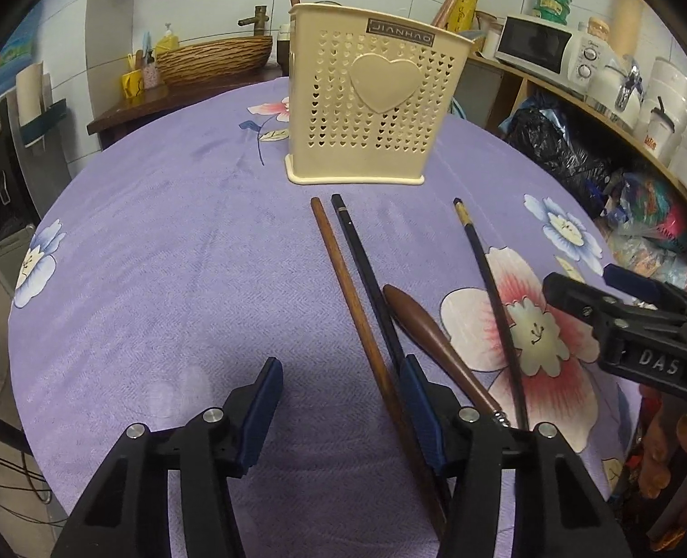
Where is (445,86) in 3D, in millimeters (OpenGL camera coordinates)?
(82, 158, -177)

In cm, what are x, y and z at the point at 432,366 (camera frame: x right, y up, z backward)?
(4.7, -4.5, -13.6)

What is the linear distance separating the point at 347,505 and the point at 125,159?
1.323ft

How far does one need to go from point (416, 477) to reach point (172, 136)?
430mm

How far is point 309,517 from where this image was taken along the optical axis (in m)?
0.08

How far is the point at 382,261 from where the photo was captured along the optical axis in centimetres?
18.0

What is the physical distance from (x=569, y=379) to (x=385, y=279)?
0.494ft

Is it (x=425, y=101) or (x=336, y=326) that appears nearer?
(x=336, y=326)

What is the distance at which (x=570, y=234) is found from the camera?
0.27 m

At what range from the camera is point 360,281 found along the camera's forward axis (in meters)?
0.17

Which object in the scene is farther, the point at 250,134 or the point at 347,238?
the point at 250,134

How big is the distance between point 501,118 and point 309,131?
3.590 ft

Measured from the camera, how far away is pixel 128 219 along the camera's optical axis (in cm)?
17.7

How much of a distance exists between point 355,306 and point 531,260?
17.7 centimetres

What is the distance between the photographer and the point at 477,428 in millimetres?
62

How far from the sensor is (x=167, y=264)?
0.509ft

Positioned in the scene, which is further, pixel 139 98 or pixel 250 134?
pixel 139 98

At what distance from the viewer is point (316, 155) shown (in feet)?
0.70

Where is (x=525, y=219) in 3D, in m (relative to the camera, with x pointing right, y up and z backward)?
(0.200, 0.067, -0.256)

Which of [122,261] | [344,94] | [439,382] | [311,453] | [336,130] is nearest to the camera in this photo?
[311,453]

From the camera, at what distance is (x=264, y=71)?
0.69 meters

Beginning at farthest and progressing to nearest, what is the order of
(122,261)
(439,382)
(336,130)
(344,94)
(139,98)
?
(139,98)
(336,130)
(344,94)
(122,261)
(439,382)

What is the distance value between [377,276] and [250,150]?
0.666ft
